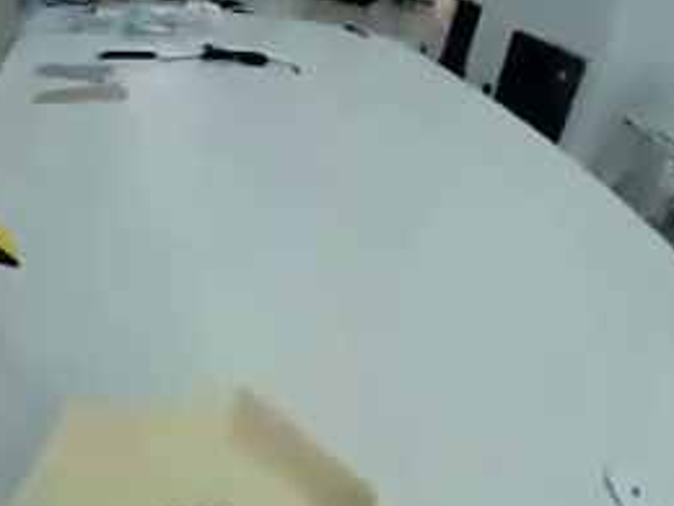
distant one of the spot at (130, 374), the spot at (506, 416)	The spot at (506, 416)
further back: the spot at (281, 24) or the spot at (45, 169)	The spot at (281, 24)
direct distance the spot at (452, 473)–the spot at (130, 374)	249 millimetres
